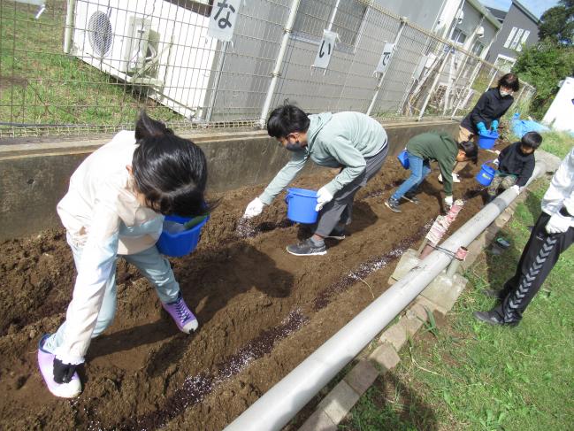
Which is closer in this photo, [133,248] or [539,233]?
[133,248]

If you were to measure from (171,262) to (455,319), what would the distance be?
2.47m

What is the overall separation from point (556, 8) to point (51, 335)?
4762 cm

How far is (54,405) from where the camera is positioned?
6.51 feet

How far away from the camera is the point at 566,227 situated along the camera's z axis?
286 centimetres

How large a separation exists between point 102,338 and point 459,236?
9.06 ft

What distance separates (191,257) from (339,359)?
183 centimetres

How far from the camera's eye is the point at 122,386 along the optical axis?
2165mm

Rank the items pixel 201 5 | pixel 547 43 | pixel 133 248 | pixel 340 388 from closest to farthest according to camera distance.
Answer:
pixel 133 248 → pixel 340 388 → pixel 201 5 → pixel 547 43

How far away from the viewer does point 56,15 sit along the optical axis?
14.7 ft

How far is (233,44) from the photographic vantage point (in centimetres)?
444

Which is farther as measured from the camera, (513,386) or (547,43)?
(547,43)

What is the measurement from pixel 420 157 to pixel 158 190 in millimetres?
4345

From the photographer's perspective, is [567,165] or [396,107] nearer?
[567,165]

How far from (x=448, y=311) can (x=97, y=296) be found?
2.91 metres

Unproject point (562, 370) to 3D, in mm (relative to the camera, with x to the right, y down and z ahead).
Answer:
(2269, 1273, 3177)

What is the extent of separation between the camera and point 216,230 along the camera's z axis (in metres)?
3.68

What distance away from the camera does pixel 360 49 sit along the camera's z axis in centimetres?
644

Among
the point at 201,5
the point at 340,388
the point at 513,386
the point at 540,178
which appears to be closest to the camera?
the point at 340,388

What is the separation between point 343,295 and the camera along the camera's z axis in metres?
3.44

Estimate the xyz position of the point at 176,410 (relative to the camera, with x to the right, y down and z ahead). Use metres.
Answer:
(-0.65, 1.14, 2.25)

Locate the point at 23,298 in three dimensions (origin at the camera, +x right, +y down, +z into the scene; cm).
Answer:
(-174, 55, 254)

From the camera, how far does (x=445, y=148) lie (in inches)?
191
